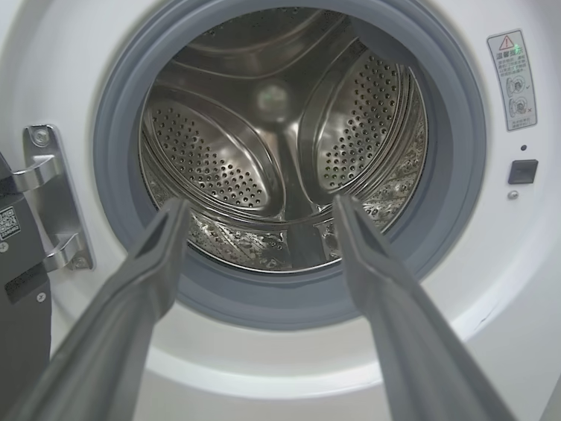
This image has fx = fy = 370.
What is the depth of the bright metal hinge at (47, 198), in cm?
31.6
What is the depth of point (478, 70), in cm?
28.9
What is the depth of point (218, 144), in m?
0.718
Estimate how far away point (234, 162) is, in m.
0.732
